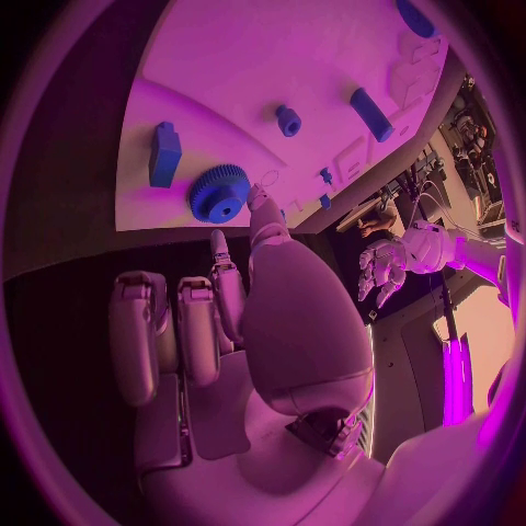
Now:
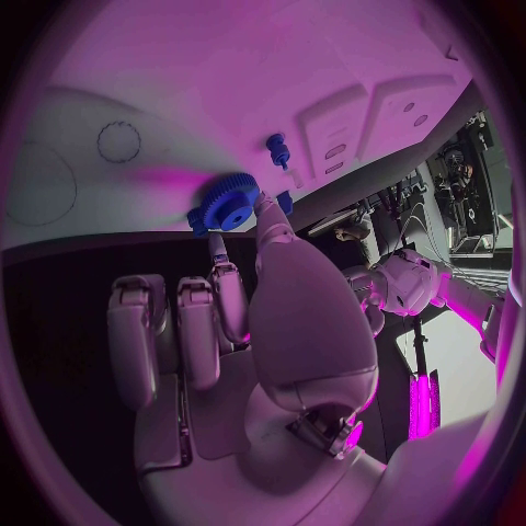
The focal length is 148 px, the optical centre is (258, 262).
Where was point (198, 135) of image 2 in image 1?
[296, 173]
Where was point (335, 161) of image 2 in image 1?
[354, 171]
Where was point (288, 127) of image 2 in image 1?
[330, 163]
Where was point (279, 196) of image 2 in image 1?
[322, 198]
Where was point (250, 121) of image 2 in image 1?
[315, 164]
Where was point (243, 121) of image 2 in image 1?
[313, 165]
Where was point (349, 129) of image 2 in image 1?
[359, 155]
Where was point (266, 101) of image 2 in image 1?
[323, 156]
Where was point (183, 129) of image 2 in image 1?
[292, 171]
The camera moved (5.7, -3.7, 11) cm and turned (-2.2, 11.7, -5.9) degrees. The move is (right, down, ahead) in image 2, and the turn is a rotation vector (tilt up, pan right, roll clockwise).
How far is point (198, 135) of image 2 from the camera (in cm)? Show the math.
In image 1: (296, 173)
Lens distortion: too large to triangulate
Depth ≈ 6.8 cm
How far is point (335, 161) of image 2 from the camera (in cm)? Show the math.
In image 1: (354, 171)
Lens distortion: too large to triangulate
Depth ≈ 14.1 cm
